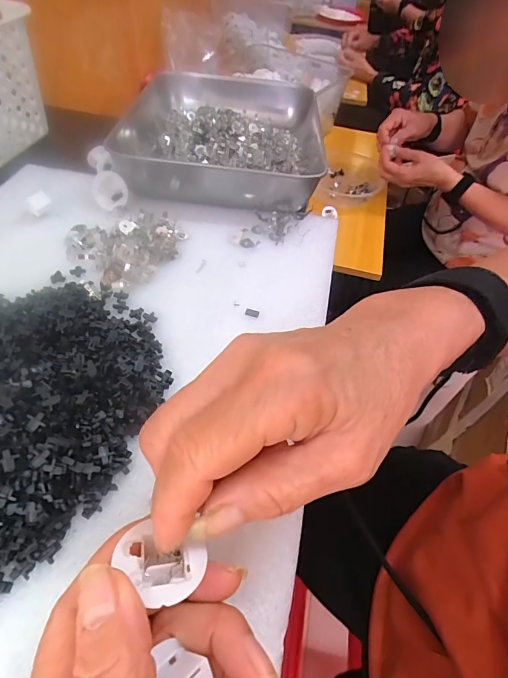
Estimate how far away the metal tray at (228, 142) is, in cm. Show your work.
Opposite edges: (104, 142), (327, 165)
Real size ≈ 24.0 cm
Size in the image = √((327 - 104)² + (165 - 142)²) = 224 px
Focal length ≈ 390 px
Depth = focal length × real size / size in the image = 390 × 24.0 / 224 = 41.8 cm
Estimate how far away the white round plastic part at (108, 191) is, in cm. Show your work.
Opposite edges: (110, 170), (110, 211)
Real size ≈ 3.6 cm
Size in the image = 211 - 170 = 41 px
Depth = focal length × real size / size in the image = 390 × 3.6 / 41 = 34.2 cm
